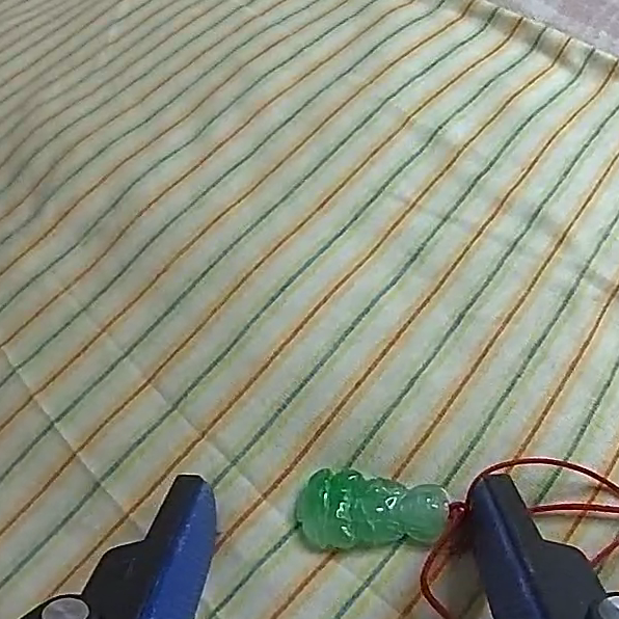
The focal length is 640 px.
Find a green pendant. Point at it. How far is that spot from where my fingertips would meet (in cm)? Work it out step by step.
Where the fingertips would meet: pixel (348, 502), depth ≈ 12.9 cm
Green pendant: pixel (370, 510), depth ≈ 12.0 cm
Forward = object depth − fingertip depth = 12.0 − 12.9 = -0.9 cm
Right of the fingertips ≈ 0.4 cm
Down from the fingertips ≈ -0.1 cm
Straight-line distance = √(forward² + right² + down²) = √((-0.9)² + 0.4² + (-0.1)²) = 1.0 cm
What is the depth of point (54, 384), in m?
0.137
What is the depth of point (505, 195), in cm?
16.5
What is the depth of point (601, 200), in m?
0.165
